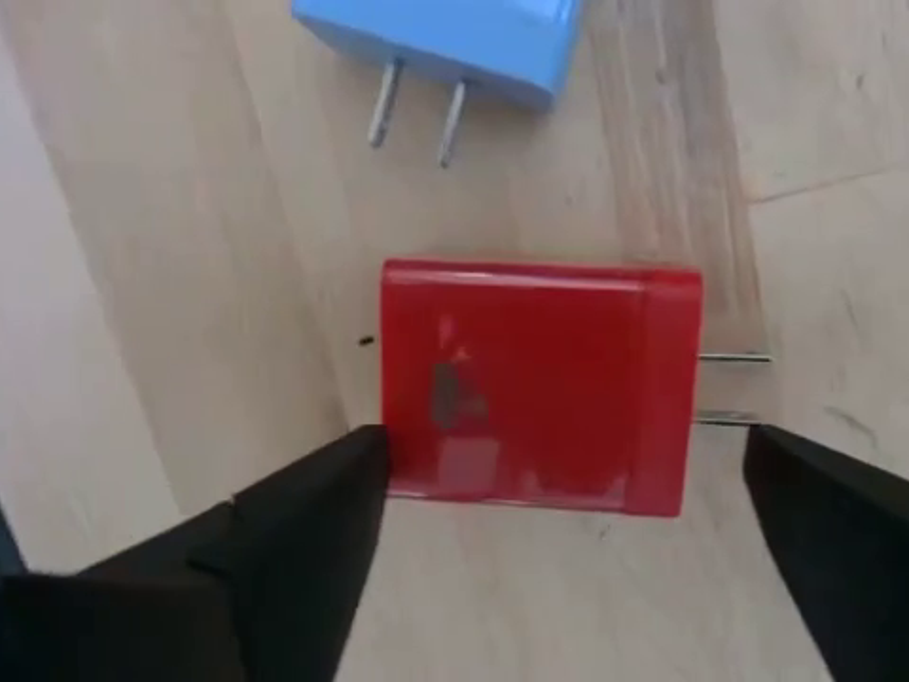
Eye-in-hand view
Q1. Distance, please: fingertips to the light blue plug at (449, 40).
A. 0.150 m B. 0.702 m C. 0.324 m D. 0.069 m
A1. D

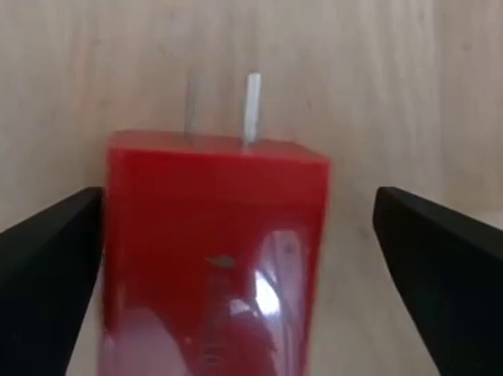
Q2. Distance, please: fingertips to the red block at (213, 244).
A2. 0.026 m

